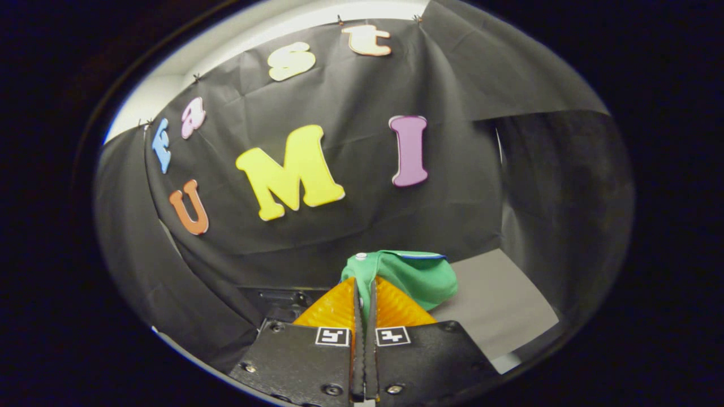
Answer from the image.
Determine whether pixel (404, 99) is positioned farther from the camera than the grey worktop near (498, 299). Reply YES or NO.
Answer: YES
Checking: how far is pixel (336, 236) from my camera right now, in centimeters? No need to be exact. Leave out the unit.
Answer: 71
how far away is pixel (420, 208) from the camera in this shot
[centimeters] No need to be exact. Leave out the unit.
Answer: 69
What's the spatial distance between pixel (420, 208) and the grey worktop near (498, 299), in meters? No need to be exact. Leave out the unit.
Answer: 0.50
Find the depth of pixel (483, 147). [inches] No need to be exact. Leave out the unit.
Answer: 21
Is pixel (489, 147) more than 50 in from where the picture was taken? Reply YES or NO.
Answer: NO
